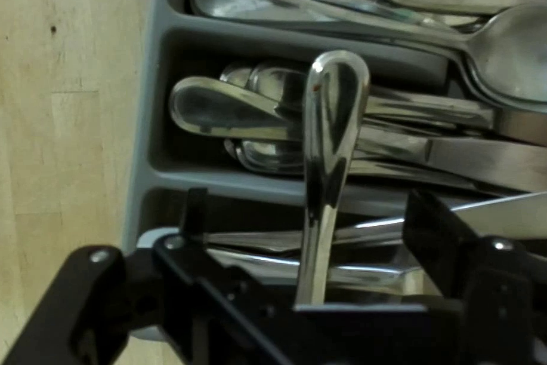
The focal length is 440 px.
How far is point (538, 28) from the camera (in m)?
0.19
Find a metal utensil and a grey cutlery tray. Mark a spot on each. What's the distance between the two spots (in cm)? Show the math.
Metal utensil: pixel (336, 89), depth ≈ 16.9 cm
Grey cutlery tray: pixel (182, 160), depth ≈ 19.8 cm
Difference in the image plane ≈ 6.8 cm
Depth difference = 19.8 − 16.9 = 2.9 cm
Distance = √(difference in the image plane² + depth difference²) = √(6.8² + 2.9²) = 7.4 cm
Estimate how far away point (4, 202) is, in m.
0.22
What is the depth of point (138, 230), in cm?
17.8
